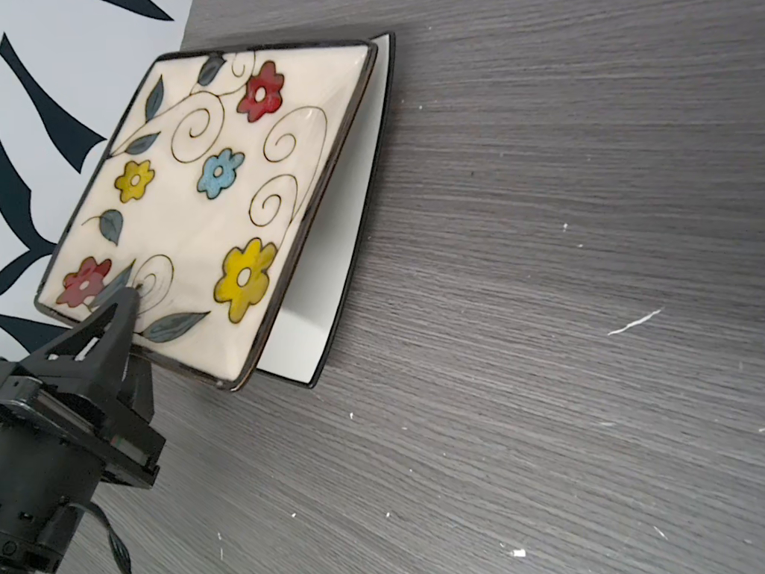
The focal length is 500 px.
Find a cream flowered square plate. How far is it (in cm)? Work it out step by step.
Position in the image: (201, 196)
Edges: (140, 344), (257, 48)
Size in the image = √((257 − 140)² + (344 − 48)²) = 318 px
Real size ≈ 20.8 cm
Distance from the camera = focal length × real size ÷ size in the image = 500 × 20.8 ÷ 318 = 32.7 cm
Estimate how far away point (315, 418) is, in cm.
32.6
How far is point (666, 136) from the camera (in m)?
0.239
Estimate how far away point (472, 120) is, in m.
0.298
